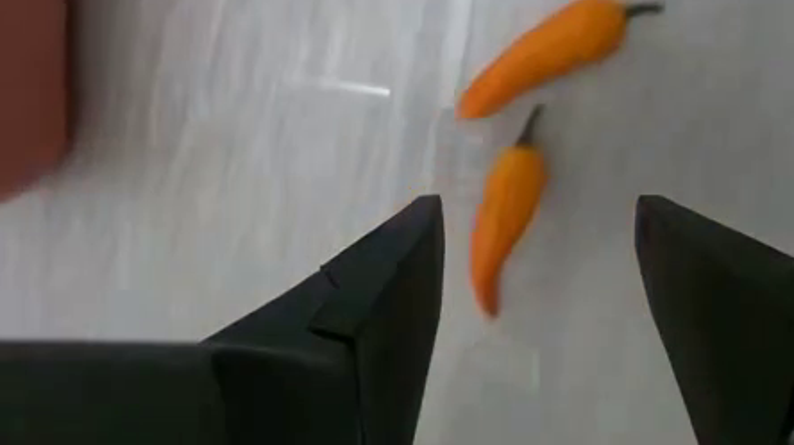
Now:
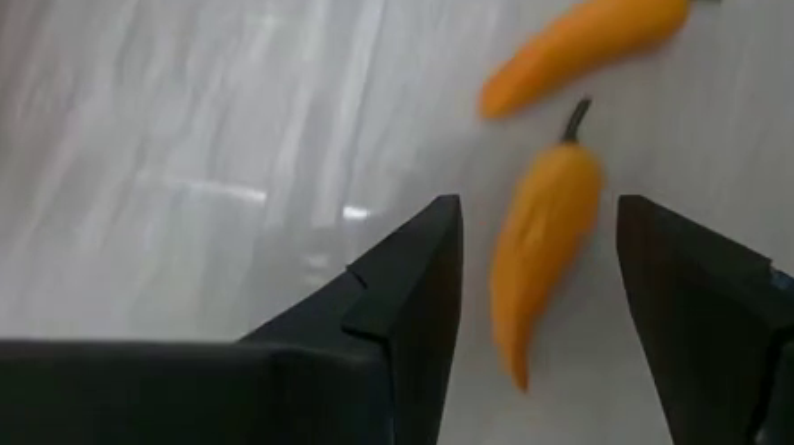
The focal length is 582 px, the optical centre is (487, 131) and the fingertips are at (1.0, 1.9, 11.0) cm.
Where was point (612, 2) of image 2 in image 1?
[553, 32]
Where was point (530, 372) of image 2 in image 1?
[500, 303]
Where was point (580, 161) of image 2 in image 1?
[532, 154]
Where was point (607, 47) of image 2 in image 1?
[553, 66]
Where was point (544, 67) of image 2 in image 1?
[504, 84]
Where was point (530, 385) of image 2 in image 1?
[500, 312]
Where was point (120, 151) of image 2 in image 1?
[218, 146]
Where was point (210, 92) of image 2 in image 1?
[269, 103]
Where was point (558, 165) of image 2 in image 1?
[513, 161]
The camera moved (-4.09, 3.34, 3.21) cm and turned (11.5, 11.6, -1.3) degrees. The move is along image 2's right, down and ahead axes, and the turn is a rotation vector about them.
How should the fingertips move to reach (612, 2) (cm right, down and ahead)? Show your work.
Same point in image 1: (553, 32)
Lens distortion: small
With the camera's turn undone = (553, 32) rotated by (-11.5, -11.6, 1.3) degrees = (435, 150)
Parallax in x = 435 - 612 = -177 px
Pixels from centre = 435 - 487 = -52 px
Depth = (focal length * move right - pixels from centre * move ahead) / parallax = (582 * (-4.09) - (-52) * 3.21) / (-177) = (-2380.38 - (-166.92)) / (-177) = -2213.46 / (-177) = 12.5 cm
Right of the camera = (x - centre x) * depth / focal length = (612 - 487) * 12.5 / 582 = 2.7 cm
Down from the camera = (y - centre y) * depth / focal length = (2 - 131) * 12.5 / 582 = -2.8 cm
From the fingertips = (right, down, depth) - fingertips = (2.7, -2.8, 12.5) - (1.0, 1.9, 11.0) = (1.7, -4.7, 1.5) cm
Between the fingers? no
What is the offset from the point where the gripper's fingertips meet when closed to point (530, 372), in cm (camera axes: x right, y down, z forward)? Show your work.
Same point in image 1: (500, 303)
Lens distortion: small
With the camera's turn undone = (500, 303) rotated by (-11.5, -11.6, 1.3) degrees = (371, 444)
Parallax in x = 371 - 530 = -159 px
Pixels from centre = 371 - 487 = -116 px
Depth = (focal length * move right - pixels from centre * move ahead) / parallax = (582 * (-4.09) - (-116) * 3.21) / (-159) = (-2380.38 - (-372.36)) / (-159) = -2008.02 / (-159) = 12.6 cm
Right of the camera = (x - centre x) * depth / focal length = (530 - 487) * 12.6 / 582 = 0.9 cm
Down from the camera = (y - centre y) * depth / focal length = (372 - 131) * 12.6 / 582 = 5.2 cm
From the fingertips = (right, down, depth) - fingertips = (0.9, 5.2, 12.6) - (1.0, 1.9, 11.0) = (-0.1, 3.3, 1.6) cm
Between the fingers? no
